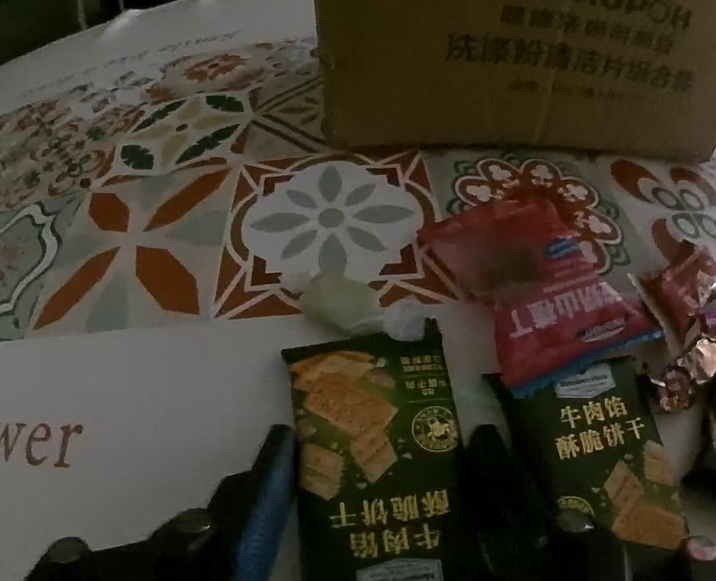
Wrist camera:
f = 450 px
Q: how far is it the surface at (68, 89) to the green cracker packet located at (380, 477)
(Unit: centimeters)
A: Approximately 44.1 cm
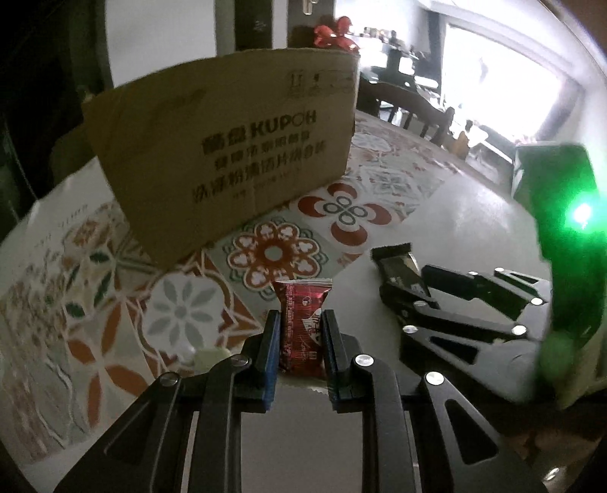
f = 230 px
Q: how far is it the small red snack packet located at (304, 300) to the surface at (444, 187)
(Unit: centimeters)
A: Approximately 29.1 cm
